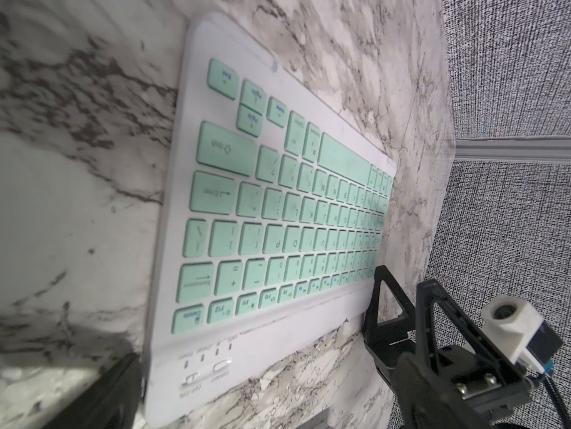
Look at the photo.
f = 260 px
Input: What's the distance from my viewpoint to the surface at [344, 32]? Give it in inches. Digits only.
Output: 6.6
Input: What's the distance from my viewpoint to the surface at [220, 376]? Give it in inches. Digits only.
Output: 5.0
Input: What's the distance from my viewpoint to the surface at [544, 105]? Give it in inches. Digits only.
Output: 19.8
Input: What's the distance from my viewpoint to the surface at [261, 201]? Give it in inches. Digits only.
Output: 5.0
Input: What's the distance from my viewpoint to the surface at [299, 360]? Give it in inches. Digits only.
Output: 7.6
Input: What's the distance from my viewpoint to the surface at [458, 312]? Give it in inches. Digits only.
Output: 8.1
